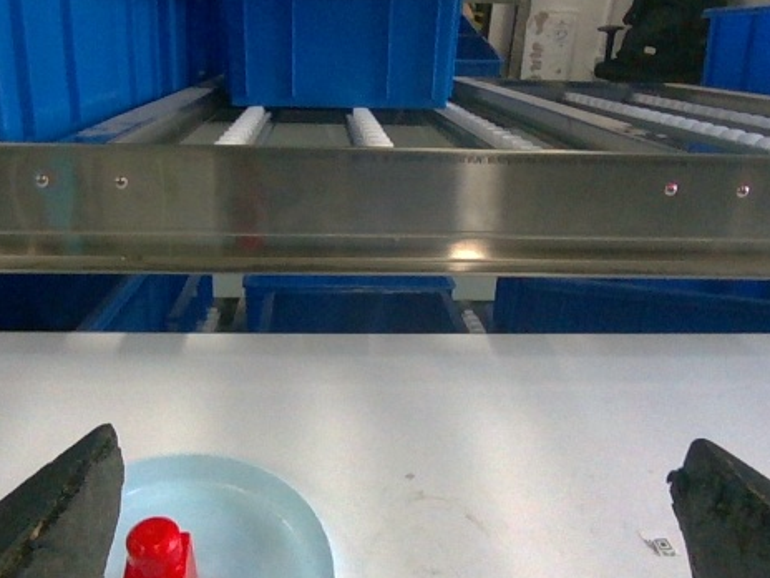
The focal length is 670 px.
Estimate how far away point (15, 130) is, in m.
0.491
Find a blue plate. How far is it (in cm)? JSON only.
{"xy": [259, 543], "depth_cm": 39.1}
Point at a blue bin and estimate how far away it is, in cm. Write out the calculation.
Position in the image: (297, 53)
Opposite edges: (227, 40), (454, 45)
Size in pixels = sqrt((454 - 227)^2 + (45 - 40)^2) = 227 px
Actual size ≈ 32.3 cm
Depth = focal length * actual size / size in pixels = 670 * 32.3 / 227 = 95.3 cm
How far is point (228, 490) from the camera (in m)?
0.423
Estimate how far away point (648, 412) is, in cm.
52.1
